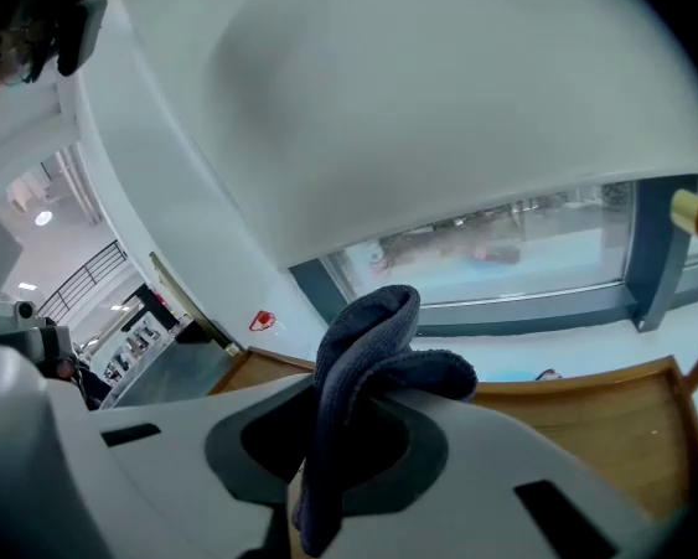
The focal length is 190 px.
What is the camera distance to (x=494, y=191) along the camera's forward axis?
0.616ft

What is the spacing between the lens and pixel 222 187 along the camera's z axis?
0.397 metres

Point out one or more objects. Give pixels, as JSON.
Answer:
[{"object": "window", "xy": [499, 253]}]

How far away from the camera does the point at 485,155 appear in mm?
170

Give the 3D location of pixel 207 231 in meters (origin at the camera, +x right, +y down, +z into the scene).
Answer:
(-0.339, -0.119, 0.374)

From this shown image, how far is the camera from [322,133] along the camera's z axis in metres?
0.237

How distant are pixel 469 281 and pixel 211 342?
74.1cm

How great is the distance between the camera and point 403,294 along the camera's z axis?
103 mm

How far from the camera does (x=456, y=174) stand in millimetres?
199

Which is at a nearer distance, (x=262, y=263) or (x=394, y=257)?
(x=262, y=263)

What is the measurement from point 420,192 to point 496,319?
0.377 metres

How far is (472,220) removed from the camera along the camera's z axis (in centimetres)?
67.1

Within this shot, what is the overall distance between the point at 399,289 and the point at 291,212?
12.62 inches

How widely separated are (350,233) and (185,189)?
0.421 meters

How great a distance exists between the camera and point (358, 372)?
7.7 centimetres

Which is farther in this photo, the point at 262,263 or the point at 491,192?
the point at 262,263

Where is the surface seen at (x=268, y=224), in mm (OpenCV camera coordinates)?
(-188, -130, 406)

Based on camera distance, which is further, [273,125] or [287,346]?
[287,346]
